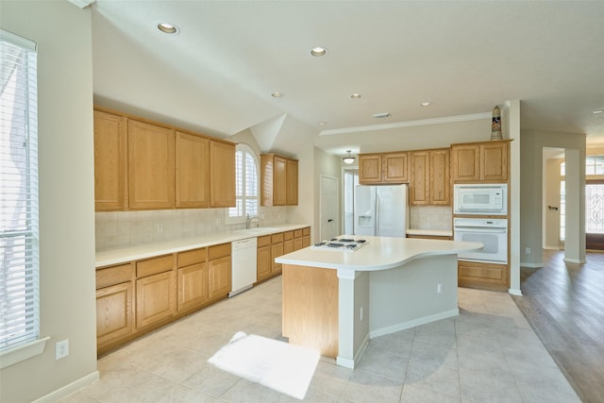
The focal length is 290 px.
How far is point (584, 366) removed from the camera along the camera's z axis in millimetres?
2480

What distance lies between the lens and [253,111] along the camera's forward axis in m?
4.45

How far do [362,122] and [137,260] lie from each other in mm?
4374

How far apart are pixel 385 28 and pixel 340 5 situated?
1.65 feet

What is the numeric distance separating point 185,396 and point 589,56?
4750mm

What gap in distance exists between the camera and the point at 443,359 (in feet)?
8.37

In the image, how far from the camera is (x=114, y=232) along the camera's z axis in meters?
3.22

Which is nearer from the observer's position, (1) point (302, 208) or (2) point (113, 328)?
(2) point (113, 328)

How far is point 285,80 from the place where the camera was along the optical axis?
3.57 metres

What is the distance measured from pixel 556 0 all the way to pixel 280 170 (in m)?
4.53

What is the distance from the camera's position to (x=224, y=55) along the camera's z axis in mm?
2930

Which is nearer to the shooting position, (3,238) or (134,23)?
(3,238)

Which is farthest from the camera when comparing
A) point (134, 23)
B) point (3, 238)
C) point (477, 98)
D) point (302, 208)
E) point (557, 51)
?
point (302, 208)

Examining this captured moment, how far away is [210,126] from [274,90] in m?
1.13

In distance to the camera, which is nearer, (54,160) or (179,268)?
(54,160)

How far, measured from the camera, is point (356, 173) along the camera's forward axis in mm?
8352

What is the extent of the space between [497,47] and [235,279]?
13.3 ft

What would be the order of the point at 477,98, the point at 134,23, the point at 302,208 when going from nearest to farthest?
1. the point at 134,23
2. the point at 477,98
3. the point at 302,208

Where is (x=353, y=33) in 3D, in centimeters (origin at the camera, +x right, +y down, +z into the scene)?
(44, -144, 250)

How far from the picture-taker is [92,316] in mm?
2217

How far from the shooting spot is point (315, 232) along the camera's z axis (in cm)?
655

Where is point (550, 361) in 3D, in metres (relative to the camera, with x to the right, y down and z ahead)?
(2.15, 1.38, 2.53)

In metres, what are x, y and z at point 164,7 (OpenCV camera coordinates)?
(-1.02, -1.45, 2.18)
